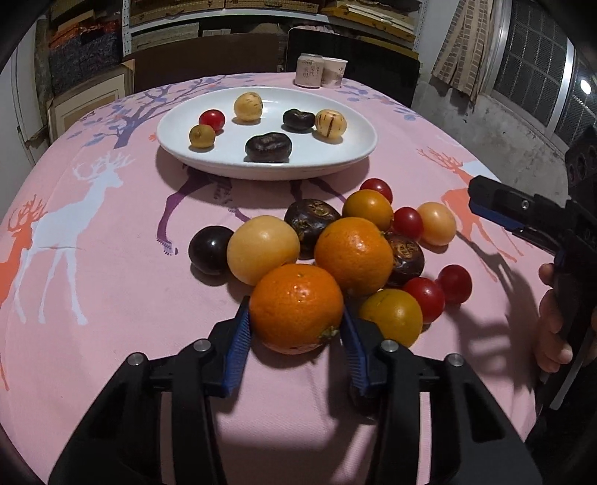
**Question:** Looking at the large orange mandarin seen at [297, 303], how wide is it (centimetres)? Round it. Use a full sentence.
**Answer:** The large orange mandarin seen at [297, 303] is roughly 4 cm across.

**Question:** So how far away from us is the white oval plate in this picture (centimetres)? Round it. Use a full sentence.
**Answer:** The white oval plate appears at a camera distance of 15 cm.

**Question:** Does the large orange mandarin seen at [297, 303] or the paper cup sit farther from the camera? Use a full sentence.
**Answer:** Between the large orange mandarin seen at [297, 303] and the paper cup, the greater distance from the camera belongs to the paper cup.

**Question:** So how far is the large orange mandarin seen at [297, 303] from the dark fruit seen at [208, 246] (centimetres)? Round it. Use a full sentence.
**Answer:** A straight line from the large orange mandarin seen at [297, 303] to the dark fruit seen at [208, 246] would be 6 cm long.

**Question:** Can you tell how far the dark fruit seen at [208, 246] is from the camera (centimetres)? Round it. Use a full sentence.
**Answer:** The camera is separated from the dark fruit seen at [208, 246] by 13 cm.

